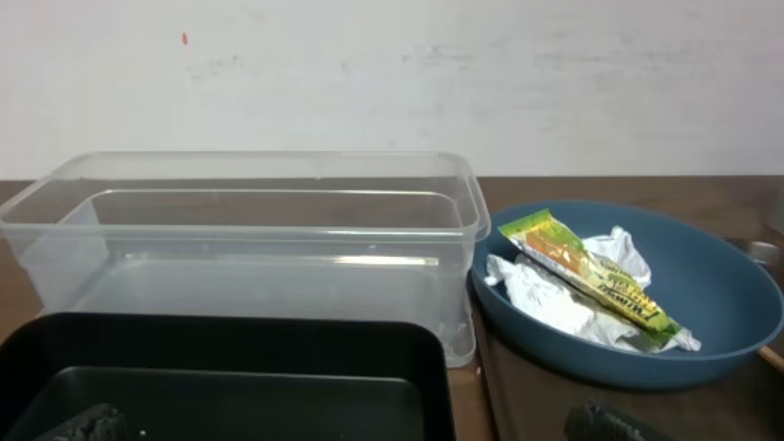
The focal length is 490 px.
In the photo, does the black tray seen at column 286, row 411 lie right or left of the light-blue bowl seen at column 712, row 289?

left

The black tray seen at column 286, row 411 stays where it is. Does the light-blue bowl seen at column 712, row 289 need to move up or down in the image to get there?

down

